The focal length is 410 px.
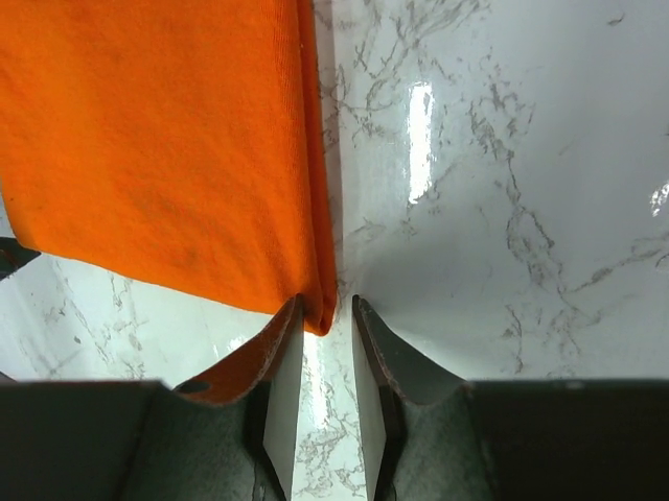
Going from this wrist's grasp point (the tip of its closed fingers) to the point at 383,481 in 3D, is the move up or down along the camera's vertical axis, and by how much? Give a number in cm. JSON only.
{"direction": "down", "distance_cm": 2.2}

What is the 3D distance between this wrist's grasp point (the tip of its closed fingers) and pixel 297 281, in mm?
15

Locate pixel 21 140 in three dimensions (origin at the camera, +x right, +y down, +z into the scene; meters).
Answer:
(-0.157, -0.056, 0.204)

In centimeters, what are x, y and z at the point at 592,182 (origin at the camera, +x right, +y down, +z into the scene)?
(6.2, -1.7, 9.7)

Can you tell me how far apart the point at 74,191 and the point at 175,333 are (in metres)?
0.092

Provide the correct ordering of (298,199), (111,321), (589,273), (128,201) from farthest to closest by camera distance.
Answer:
(111,321) > (128,201) > (298,199) > (589,273)

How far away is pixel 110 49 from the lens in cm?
14.9

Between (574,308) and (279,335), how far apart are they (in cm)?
8.0

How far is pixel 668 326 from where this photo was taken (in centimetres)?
10.1

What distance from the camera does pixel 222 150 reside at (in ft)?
0.466

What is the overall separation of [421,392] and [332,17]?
0.334 feet

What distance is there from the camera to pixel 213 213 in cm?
15.6

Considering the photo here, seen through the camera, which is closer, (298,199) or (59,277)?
(298,199)

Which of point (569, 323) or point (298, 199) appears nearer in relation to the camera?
point (569, 323)

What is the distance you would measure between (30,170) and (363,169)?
0.611ft

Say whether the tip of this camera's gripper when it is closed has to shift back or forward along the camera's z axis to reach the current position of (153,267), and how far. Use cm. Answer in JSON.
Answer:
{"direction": "forward", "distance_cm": 3.9}

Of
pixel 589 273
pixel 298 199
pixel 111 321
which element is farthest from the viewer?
pixel 111 321

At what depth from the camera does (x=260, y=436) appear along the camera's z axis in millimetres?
68

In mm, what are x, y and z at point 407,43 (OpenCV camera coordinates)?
(20, -55, 107)

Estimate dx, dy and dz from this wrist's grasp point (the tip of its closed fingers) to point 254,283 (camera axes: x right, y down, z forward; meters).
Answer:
(-0.028, -0.008, 0.009)

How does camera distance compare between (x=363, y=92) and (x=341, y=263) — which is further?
(x=341, y=263)

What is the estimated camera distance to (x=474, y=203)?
114 mm

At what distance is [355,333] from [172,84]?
108 mm

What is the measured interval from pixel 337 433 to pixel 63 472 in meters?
0.178

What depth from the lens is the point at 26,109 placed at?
0.631 ft

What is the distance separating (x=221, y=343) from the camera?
0.700 feet

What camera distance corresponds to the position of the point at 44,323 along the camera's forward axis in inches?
13.79
